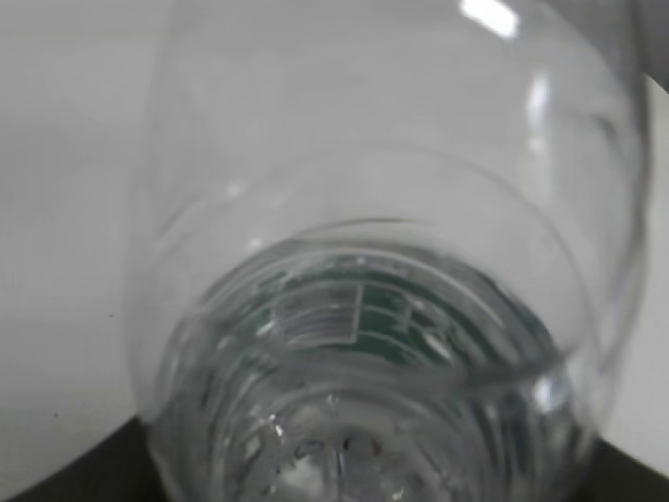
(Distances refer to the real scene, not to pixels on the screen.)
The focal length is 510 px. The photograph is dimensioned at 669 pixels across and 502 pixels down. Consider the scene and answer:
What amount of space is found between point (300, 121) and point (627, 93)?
0.23 m

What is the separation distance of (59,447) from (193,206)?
0.12 metres

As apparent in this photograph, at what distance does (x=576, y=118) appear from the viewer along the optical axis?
335 millimetres

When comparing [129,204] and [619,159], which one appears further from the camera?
[619,159]

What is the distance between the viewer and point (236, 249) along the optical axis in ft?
0.75

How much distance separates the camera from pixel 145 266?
22.0cm

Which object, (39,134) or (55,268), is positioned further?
(39,134)

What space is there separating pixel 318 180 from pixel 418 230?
0.202 feet

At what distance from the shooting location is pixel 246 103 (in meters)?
0.32

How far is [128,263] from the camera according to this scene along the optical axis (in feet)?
0.74

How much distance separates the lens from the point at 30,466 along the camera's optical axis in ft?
0.51

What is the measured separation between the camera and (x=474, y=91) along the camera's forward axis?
13.70 inches

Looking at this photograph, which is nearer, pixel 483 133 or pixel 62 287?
pixel 62 287

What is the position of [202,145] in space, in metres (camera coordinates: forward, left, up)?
(0.288, 0.074, 0.049)

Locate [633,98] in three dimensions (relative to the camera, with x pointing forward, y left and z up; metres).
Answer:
(0.359, -0.207, 0.093)

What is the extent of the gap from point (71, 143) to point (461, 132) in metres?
0.23

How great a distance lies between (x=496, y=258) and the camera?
0.759 feet

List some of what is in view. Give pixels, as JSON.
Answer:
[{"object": "bottle", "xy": [366, 315]}]
